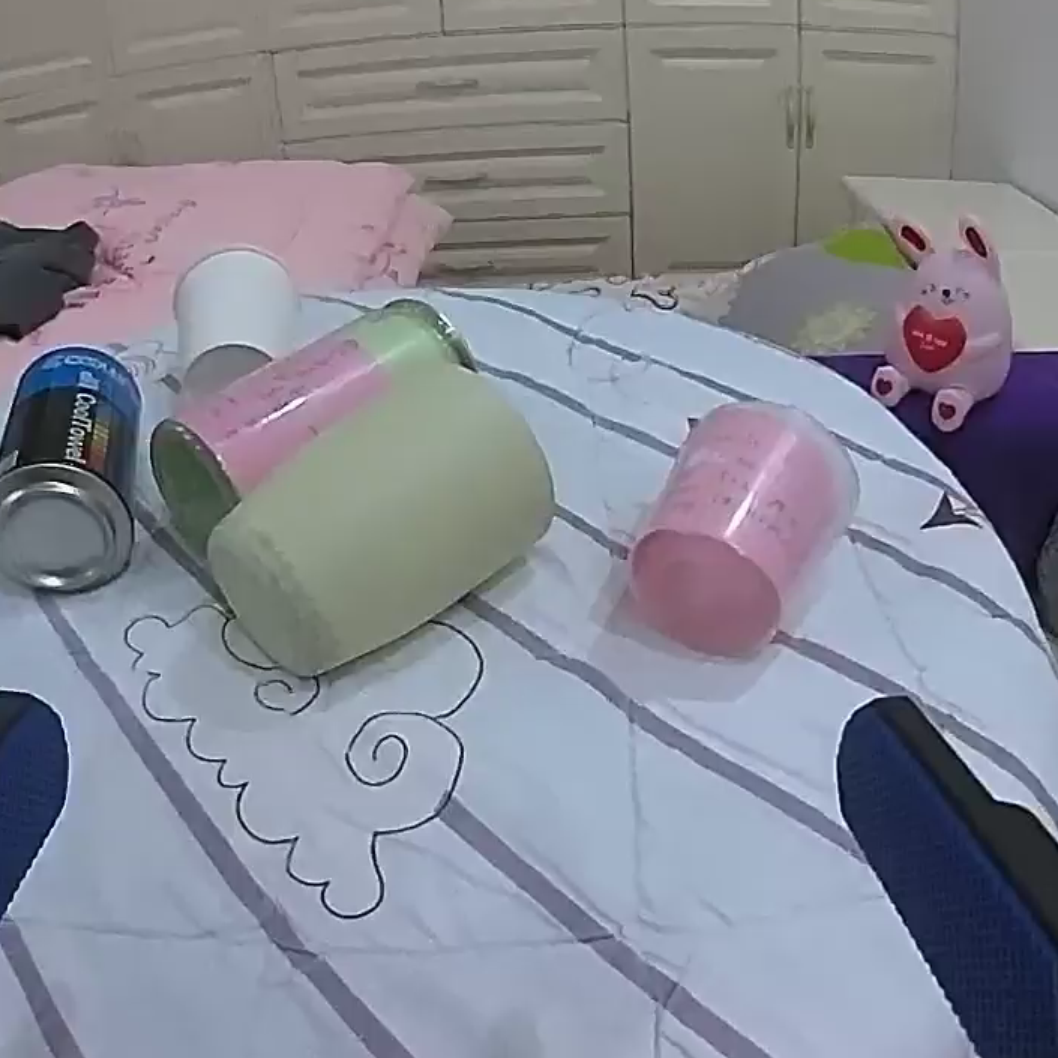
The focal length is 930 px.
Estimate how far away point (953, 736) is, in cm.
24.8
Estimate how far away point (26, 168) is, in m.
2.130
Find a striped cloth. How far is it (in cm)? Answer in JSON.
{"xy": [467, 994], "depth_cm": 19.9}
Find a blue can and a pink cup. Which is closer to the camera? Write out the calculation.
Blue can: pixel (59, 527), depth ≈ 34.0 cm
Pink cup: pixel (751, 513), depth ≈ 27.9 cm
Depths: 27.9 < 34.0
Closer to the camera: pink cup
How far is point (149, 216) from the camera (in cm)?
137.0
